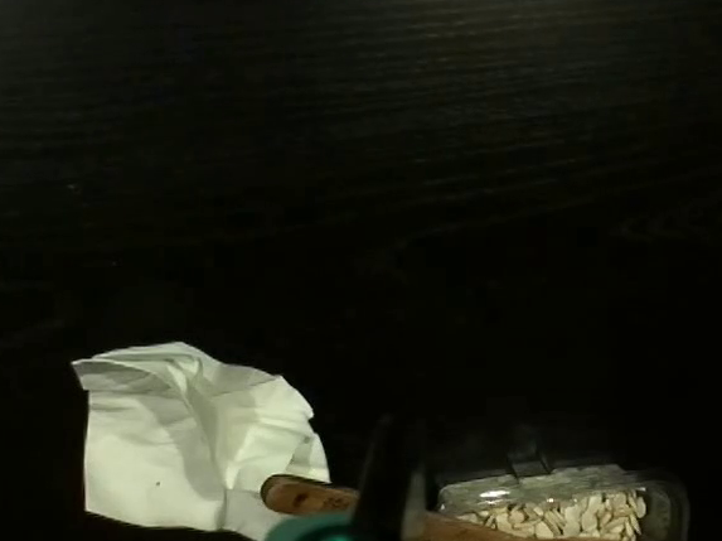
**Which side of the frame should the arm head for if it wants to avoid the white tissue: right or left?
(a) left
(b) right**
(b)

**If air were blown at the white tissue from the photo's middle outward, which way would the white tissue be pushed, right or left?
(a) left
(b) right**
(a)

